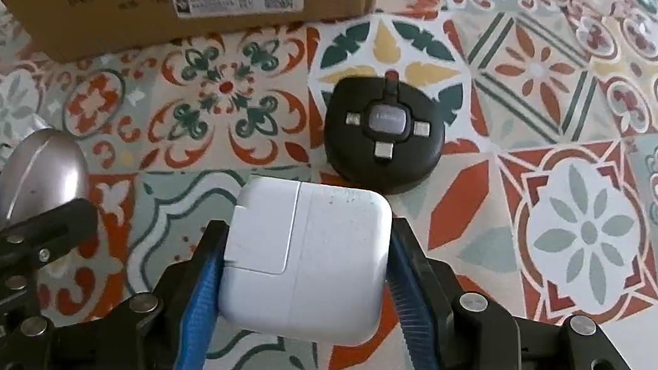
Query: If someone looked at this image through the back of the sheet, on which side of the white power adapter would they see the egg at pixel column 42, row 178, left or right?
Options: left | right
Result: right
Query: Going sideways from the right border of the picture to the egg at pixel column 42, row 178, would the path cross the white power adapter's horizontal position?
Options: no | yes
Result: yes
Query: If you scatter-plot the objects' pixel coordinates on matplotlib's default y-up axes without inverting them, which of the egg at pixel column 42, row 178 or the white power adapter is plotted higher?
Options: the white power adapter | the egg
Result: the white power adapter
